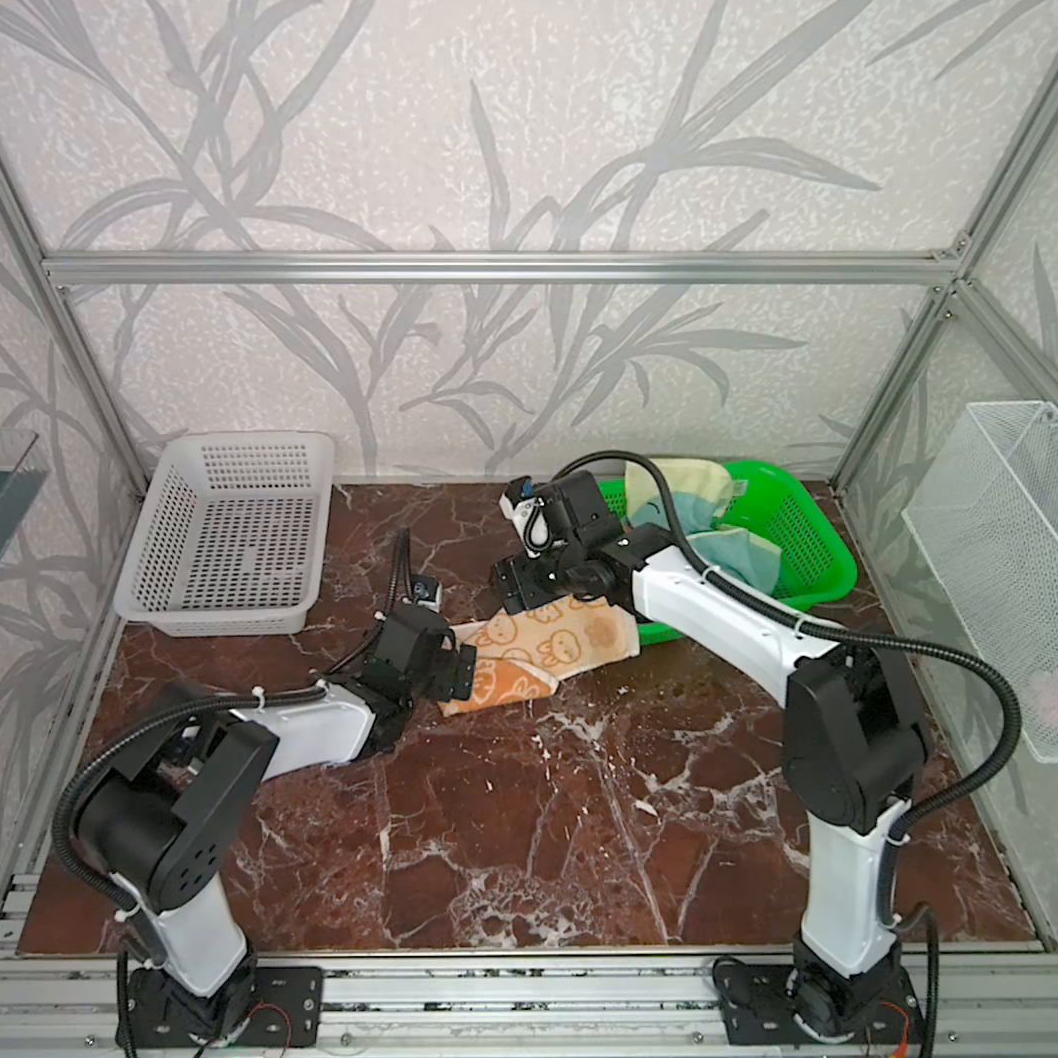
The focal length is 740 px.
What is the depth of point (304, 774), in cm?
91.7
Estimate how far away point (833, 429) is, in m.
1.21
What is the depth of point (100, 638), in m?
1.08
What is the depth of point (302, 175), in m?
0.90
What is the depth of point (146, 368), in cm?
110.6
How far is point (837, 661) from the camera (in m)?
0.55
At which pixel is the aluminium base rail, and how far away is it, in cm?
(1018, 1036), 74.6 cm
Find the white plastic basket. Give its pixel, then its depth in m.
(232, 541), 1.156 m
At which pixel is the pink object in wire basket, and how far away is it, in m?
(1054, 701), 0.769 m
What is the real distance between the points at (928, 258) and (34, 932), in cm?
135.7
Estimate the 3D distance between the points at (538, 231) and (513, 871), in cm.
79.2
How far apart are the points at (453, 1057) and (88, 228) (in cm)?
105.1
